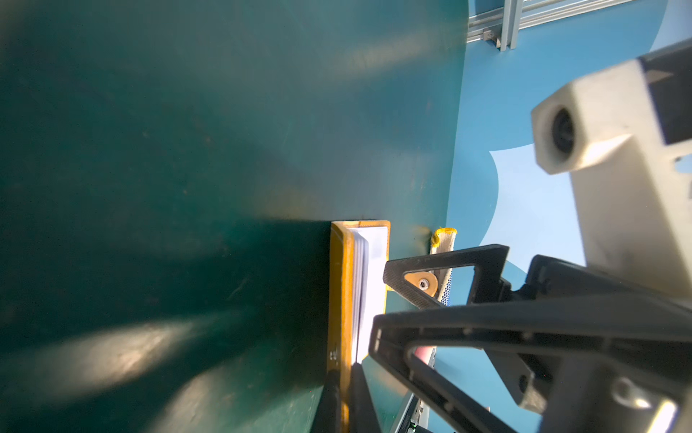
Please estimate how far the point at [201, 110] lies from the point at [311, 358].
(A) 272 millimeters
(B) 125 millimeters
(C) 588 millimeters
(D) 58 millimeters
B
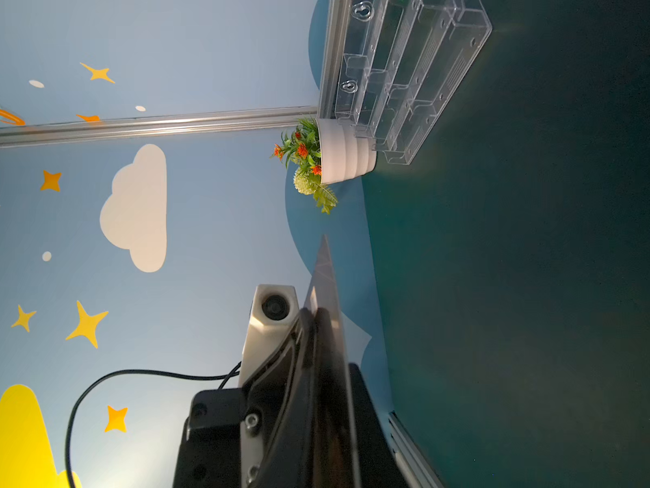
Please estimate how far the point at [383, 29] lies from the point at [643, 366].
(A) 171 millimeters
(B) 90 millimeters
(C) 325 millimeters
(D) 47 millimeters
C
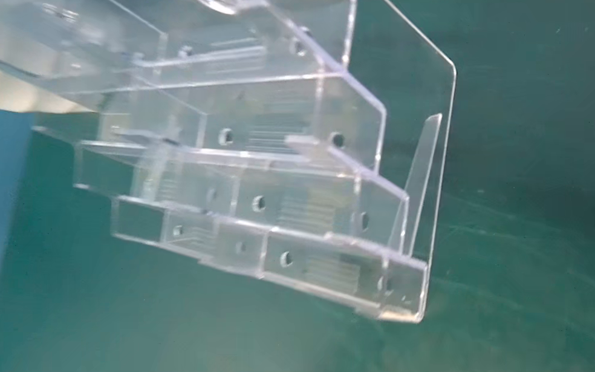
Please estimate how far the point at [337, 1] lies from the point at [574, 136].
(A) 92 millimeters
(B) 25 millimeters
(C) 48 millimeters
A
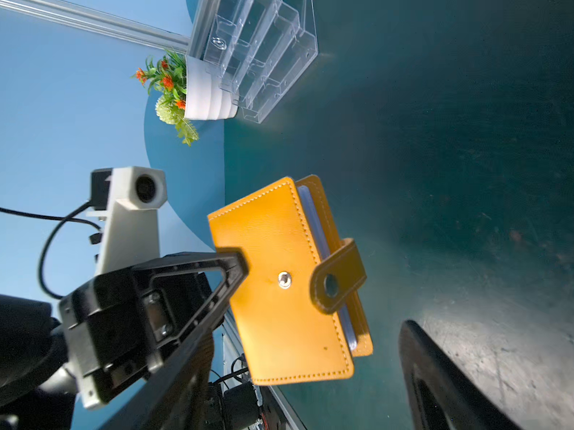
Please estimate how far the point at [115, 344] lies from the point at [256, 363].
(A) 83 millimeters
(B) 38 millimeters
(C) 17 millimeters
A
